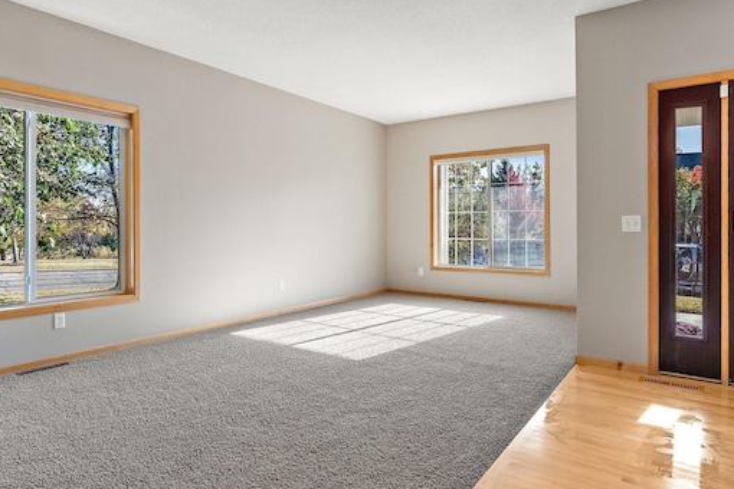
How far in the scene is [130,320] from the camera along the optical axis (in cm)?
416

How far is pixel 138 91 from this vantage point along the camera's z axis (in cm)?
414

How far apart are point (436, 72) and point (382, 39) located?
1093 millimetres

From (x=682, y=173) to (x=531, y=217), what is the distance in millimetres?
3132

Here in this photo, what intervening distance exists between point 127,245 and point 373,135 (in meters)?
4.25

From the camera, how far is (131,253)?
4.17 metres

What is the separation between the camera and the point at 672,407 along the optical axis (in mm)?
2835

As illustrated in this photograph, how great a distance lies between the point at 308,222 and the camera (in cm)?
613

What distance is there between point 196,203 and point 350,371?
7.93 ft

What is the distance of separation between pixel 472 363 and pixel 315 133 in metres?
3.80

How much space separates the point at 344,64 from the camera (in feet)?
15.3

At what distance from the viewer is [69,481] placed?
199cm

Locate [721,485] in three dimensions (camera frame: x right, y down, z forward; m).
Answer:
(1.45, 0.98, 2.01)

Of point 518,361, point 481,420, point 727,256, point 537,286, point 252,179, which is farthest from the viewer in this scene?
point 537,286

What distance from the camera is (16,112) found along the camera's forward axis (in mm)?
3494

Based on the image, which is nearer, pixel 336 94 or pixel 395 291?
pixel 336 94

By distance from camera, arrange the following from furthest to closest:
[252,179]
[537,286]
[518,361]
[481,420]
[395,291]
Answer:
[395,291]
[537,286]
[252,179]
[518,361]
[481,420]

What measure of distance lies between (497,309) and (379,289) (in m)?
2.11

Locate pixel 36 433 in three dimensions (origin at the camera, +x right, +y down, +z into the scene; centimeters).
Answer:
(-174, 99, 244)

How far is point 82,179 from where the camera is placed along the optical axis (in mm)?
3949

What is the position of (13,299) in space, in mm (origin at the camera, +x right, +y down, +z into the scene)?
(-2746, 427, 3545)

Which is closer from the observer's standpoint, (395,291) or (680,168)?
(680,168)

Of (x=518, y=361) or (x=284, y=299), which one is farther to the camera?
(x=284, y=299)
